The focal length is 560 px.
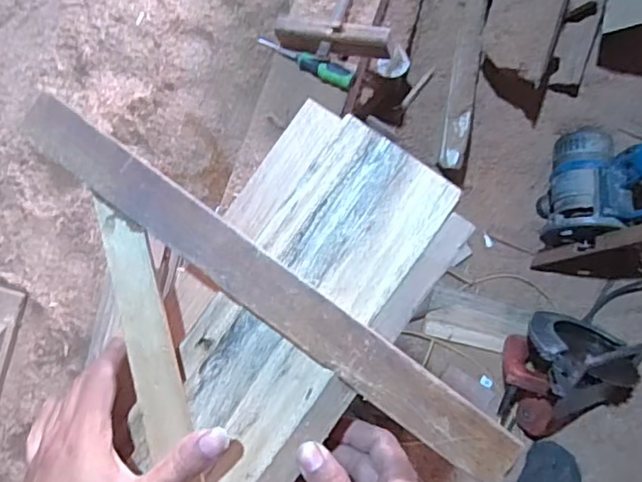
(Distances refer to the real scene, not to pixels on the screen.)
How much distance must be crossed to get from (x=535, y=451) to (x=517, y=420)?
8.2cm

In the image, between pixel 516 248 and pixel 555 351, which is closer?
pixel 555 351

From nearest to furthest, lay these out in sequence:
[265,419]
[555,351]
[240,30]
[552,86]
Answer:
[265,419]
[555,351]
[552,86]
[240,30]

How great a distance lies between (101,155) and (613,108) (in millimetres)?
1026

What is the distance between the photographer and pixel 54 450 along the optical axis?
361 millimetres

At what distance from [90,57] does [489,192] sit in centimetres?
94.7

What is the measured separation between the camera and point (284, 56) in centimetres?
94.0

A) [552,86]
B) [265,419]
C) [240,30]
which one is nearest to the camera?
[265,419]

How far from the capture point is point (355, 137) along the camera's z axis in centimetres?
41.2

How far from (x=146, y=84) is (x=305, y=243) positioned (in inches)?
40.13

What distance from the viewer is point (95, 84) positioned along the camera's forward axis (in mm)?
1290

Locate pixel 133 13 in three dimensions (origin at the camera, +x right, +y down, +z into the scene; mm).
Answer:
(-433, -523, 1280)

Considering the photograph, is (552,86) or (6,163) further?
(6,163)

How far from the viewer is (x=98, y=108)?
1.286 metres

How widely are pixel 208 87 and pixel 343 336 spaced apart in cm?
100.4

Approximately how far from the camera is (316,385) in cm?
38.9

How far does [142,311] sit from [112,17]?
1.110 meters

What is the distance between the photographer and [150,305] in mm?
398

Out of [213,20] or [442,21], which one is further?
[213,20]

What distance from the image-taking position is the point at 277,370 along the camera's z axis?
1.288 feet

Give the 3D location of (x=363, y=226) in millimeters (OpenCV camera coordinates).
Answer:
(30, -10, 396)

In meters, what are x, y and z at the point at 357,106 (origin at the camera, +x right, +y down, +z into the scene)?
(0.065, -0.241, 1.012)

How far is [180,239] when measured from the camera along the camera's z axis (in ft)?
1.305
